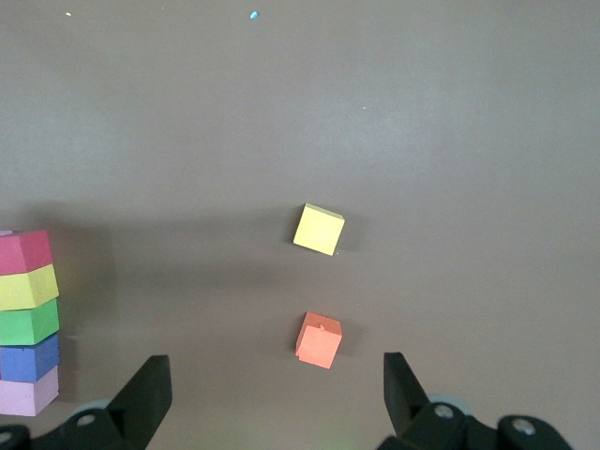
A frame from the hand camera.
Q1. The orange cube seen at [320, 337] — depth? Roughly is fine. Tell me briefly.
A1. 0.57m, roughly.

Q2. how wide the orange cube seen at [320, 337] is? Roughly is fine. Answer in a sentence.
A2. It measures about 0.06m.

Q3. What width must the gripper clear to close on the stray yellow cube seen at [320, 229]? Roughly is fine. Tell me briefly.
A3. 0.06m, roughly.

